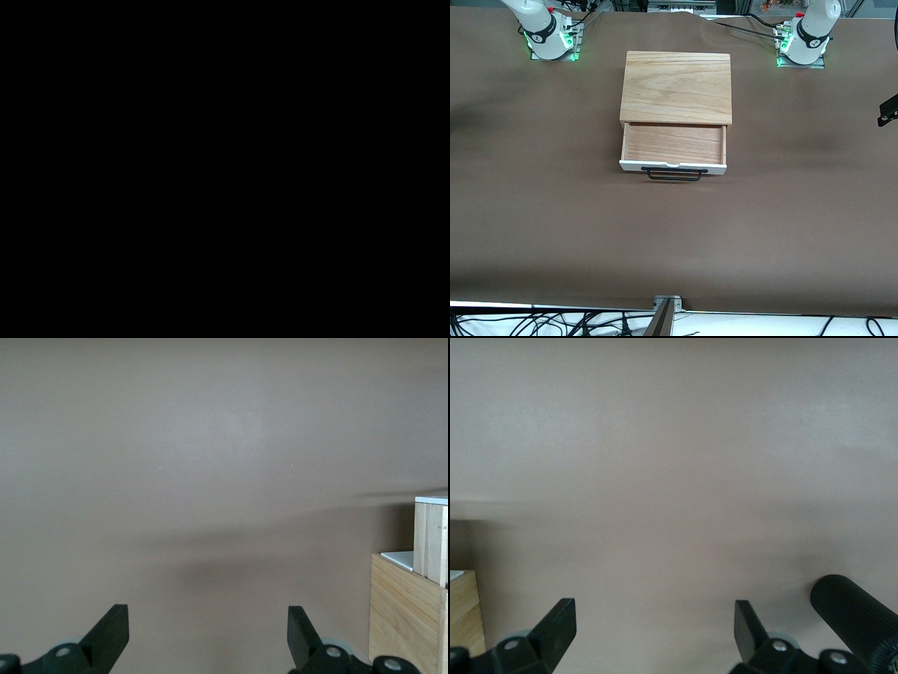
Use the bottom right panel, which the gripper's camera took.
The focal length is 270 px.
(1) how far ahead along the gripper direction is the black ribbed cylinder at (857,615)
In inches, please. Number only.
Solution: 10.4
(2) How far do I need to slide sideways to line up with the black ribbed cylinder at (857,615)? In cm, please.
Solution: right by 31.6
